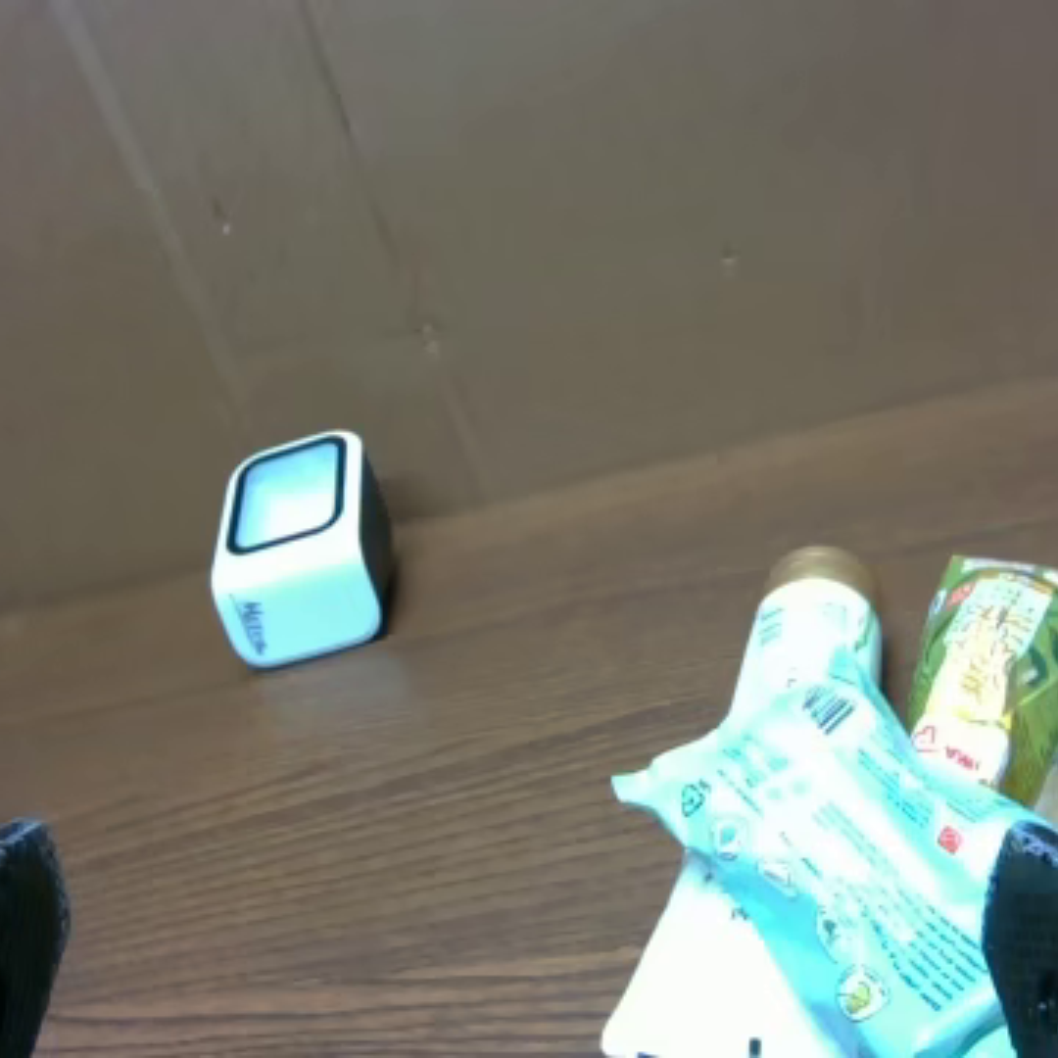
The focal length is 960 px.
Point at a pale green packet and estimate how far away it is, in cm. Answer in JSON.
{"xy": [844, 836], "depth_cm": 23.8}
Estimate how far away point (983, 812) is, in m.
0.228
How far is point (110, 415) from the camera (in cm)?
67.5
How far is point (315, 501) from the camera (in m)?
0.547
